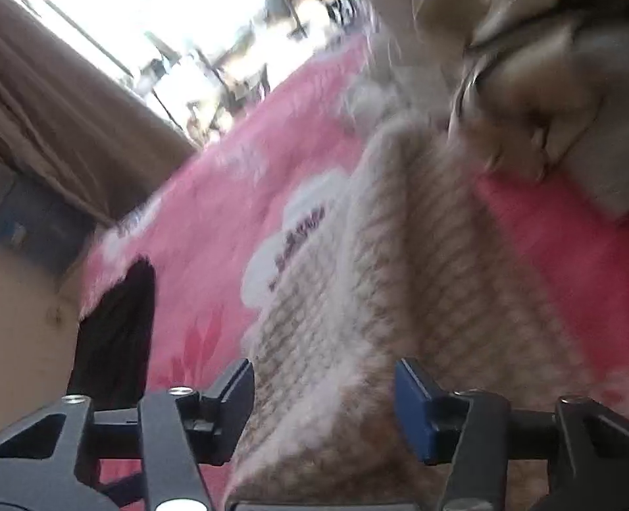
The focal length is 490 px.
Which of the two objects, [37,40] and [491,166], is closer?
[491,166]

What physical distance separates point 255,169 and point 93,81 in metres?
1.15

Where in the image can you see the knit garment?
[397, 295]

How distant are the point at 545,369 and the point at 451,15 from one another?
341mm

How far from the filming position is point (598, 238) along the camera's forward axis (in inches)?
12.52

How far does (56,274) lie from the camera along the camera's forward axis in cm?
171.7

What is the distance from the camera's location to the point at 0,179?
5.362 feet

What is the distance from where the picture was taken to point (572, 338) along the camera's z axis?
11.37 inches

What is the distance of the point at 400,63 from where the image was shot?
52.8 cm

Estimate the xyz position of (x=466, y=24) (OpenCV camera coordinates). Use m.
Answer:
(0.143, -0.219, 0.411)

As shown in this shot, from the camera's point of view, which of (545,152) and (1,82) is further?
(1,82)

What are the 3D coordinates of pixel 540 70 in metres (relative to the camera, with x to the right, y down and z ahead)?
(0.163, -0.134, 0.309)

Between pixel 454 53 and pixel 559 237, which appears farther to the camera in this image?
pixel 454 53

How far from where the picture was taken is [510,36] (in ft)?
1.10

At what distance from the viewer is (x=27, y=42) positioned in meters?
1.35

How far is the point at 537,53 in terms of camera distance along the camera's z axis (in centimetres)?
30.8

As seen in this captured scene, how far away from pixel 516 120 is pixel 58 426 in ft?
1.24

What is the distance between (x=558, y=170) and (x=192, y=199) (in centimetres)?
62.3
